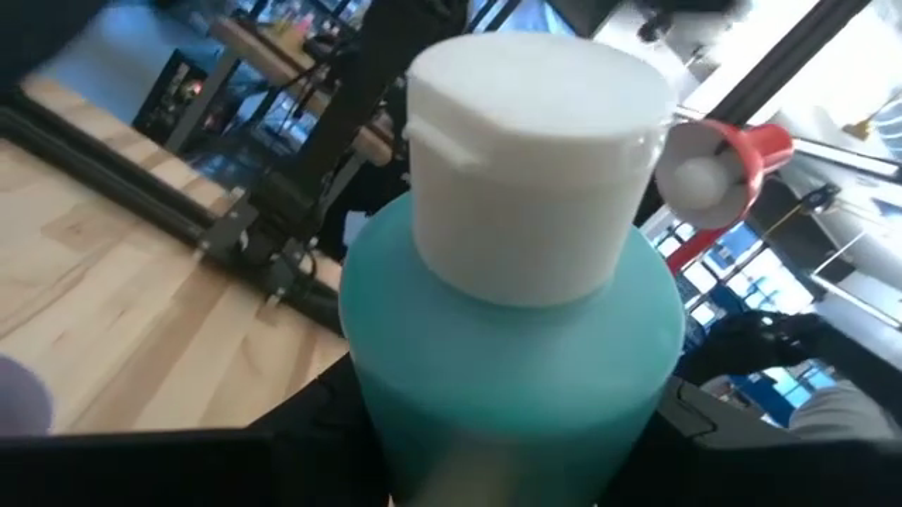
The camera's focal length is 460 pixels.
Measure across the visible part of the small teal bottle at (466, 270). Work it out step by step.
Physical size ≈ 4.6 cm
Opposite edges: (344, 270), (667, 270)
Size in the image = 667 − 344 = 323 px
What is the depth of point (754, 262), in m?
4.379
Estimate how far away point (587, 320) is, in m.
0.056
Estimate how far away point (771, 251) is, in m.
4.390
